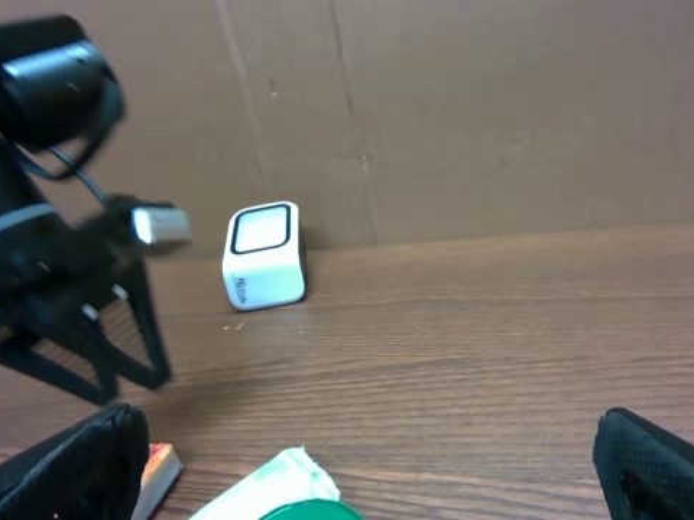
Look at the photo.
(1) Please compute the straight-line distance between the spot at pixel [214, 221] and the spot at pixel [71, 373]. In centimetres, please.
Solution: 46.0 cm
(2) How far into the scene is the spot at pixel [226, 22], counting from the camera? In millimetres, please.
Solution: 579 mm
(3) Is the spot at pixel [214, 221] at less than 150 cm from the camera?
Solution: yes
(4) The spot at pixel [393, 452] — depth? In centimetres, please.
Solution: 32.2 cm
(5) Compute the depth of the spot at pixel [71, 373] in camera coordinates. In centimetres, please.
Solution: 28.0 cm
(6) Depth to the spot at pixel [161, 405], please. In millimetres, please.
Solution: 426 mm
